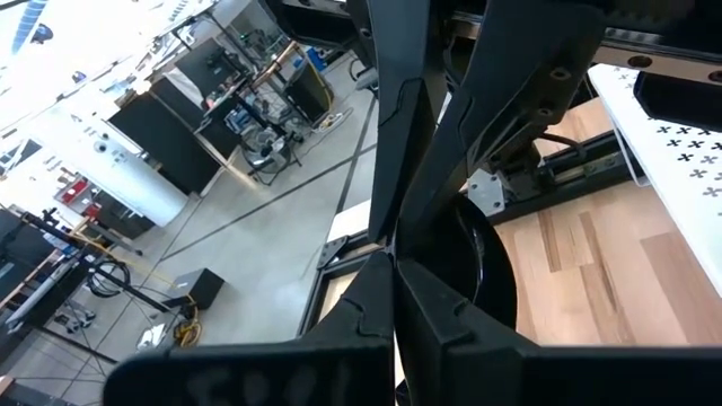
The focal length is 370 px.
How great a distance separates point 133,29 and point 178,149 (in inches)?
59.96

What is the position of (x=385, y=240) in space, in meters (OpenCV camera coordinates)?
(0.007, 0.011, 0.117)

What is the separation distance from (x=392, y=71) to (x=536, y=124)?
5.8 cm

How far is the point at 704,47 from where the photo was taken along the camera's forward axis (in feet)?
0.325

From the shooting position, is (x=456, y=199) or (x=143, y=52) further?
(x=143, y=52)

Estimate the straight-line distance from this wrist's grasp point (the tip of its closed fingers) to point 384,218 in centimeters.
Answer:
1.6

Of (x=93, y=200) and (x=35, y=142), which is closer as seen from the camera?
(x=35, y=142)

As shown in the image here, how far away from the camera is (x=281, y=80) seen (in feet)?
15.034

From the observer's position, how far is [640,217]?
1.228 feet

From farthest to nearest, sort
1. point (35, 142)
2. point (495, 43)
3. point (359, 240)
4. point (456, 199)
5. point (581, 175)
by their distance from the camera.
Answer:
1. point (35, 142)
2. point (359, 240)
3. point (581, 175)
4. point (456, 199)
5. point (495, 43)

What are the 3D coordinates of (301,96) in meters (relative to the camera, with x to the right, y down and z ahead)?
(-0.784, -1.383, 4.593)

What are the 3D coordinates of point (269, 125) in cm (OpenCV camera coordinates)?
(-118.4, -100.4, 454.8)

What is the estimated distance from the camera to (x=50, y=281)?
8.350ft

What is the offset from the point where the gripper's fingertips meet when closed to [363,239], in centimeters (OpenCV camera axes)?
(-1.1, 4.0, 53.6)

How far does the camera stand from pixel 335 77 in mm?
5372

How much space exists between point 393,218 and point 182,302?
3477mm

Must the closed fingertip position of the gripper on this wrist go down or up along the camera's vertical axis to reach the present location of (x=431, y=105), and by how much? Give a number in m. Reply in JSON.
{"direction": "up", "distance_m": 0.053}

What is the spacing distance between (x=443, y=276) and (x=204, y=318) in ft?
10.989

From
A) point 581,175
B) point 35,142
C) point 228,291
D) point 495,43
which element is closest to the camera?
point 495,43

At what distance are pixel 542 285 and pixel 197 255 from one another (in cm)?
437.5

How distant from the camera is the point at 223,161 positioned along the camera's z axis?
539.0 cm

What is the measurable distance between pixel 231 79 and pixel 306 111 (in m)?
0.956

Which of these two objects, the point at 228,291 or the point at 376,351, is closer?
the point at 376,351

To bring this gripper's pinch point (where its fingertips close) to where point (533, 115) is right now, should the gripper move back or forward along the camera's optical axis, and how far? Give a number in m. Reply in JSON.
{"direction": "forward", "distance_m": 0.018}

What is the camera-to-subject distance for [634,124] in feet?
0.857

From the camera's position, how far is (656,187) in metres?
0.225

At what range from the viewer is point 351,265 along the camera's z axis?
2.028 ft
